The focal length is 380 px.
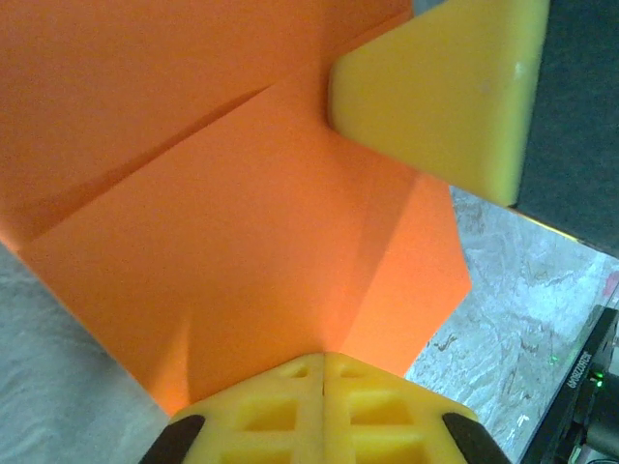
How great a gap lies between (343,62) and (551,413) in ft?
1.01

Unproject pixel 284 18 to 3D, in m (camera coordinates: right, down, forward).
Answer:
(-0.005, -0.040, 0.070)

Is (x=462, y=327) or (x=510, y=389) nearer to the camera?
(x=462, y=327)

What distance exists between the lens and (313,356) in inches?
3.40

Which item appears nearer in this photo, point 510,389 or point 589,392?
point 510,389

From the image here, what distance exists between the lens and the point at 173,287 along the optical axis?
0.06m

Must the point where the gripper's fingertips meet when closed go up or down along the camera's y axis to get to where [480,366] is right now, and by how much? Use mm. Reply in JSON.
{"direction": "down", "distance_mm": 25}

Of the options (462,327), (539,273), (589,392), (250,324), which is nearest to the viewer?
(250,324)

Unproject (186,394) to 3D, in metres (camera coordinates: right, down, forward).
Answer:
(-0.023, 0.030, 0.069)

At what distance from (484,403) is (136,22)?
20.0 centimetres

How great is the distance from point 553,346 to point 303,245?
0.804 ft

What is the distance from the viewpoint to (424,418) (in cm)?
6.1

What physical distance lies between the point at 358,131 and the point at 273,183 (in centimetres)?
1.9

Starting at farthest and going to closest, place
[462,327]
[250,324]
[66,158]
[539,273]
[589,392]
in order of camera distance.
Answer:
[589,392], [539,273], [462,327], [250,324], [66,158]

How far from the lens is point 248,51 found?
2.63 inches

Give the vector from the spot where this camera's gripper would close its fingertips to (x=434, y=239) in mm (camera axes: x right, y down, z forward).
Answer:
(35, -33, 20)

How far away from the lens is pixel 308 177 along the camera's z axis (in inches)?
3.12

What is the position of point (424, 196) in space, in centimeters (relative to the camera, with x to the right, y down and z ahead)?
(3.1, -1.0, 10.6)

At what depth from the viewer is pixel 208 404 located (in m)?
0.07

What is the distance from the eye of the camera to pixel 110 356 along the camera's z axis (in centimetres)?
6.1

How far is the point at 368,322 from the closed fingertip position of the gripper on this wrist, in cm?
1.9

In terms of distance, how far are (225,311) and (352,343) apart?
39mm

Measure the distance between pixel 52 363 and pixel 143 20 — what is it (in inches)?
2.05

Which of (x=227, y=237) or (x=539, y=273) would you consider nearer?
(x=227, y=237)

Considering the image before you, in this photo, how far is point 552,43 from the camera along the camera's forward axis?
51 mm

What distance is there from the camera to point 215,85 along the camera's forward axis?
6.4cm

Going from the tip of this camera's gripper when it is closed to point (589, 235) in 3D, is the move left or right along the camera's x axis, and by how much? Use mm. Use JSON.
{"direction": "right", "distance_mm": 40}
